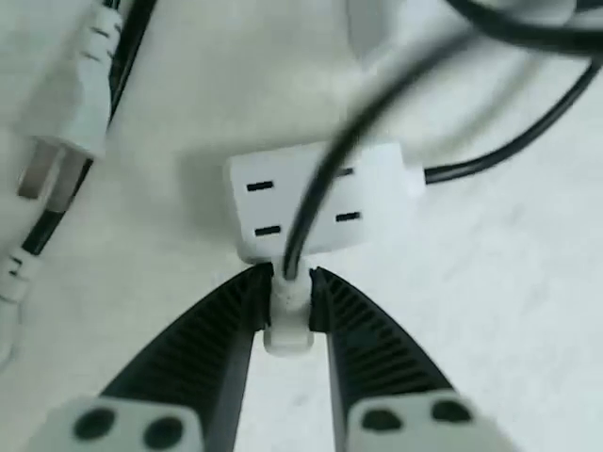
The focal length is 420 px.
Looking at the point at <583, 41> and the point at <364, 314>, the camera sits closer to the point at <583, 41>.
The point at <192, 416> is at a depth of 74 millimeters.
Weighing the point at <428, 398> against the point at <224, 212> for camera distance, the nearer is the point at <428, 398>.
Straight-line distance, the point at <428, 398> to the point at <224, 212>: 78 millimeters.
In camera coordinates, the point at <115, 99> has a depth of 115 millimeters.
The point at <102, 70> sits 110 millimeters from the camera.
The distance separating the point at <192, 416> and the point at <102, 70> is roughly 89 millimeters.
